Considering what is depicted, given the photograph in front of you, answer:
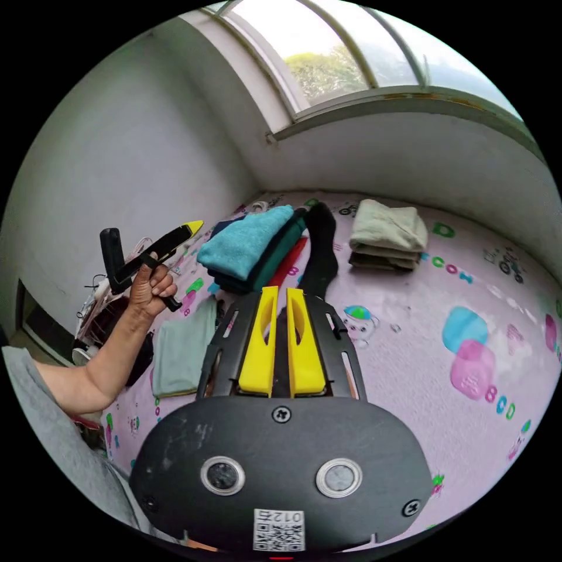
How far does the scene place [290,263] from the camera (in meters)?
0.665
